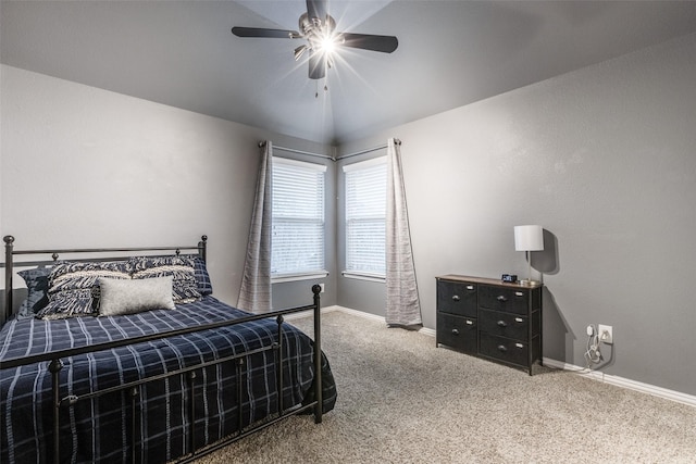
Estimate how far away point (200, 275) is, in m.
3.147
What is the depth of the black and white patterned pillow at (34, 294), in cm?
246.3
